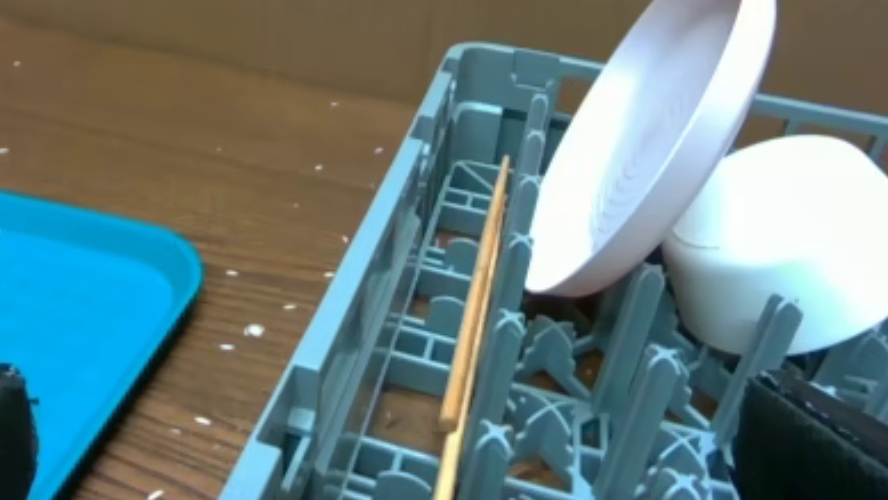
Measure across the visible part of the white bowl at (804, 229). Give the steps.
Real span: about 10.8 cm
Opposite edges: (705, 341), (877, 168)
Span in pixels = sqrt((877 - 705)^2 + (341 - 168)^2) = 244 px
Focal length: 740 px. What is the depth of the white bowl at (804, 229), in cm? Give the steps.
Depth = focal length * real span / span in pixels = 740 * 10.8 / 244 = 32.8 cm
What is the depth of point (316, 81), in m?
0.682
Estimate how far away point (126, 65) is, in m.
0.672
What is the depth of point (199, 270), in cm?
39.8
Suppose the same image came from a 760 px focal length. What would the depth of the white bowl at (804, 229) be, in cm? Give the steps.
Depth = focal length * real span / span in pixels = 760 * 10.8 / 244 = 33.6 cm
